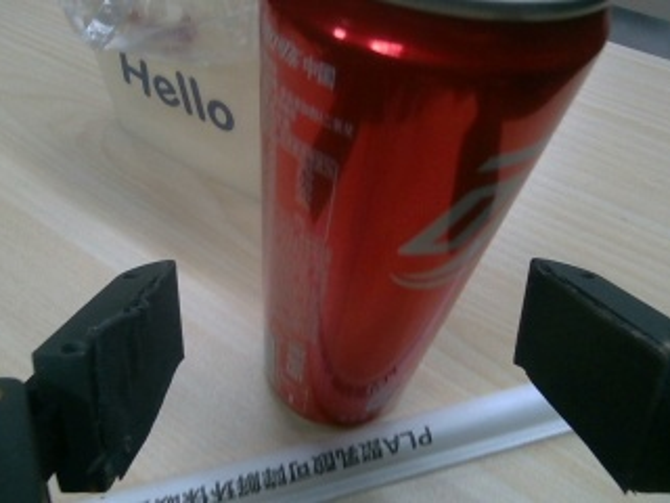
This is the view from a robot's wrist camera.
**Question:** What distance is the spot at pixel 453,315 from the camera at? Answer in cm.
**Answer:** 20.5 cm

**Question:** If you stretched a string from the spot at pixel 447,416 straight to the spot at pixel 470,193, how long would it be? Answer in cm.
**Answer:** 11.4 cm

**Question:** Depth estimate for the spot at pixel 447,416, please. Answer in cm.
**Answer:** 16.9 cm

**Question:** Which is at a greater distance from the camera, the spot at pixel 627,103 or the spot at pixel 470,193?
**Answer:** the spot at pixel 627,103

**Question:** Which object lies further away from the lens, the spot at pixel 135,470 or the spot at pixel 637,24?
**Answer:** the spot at pixel 637,24

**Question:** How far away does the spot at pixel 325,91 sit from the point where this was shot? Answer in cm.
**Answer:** 7.0 cm

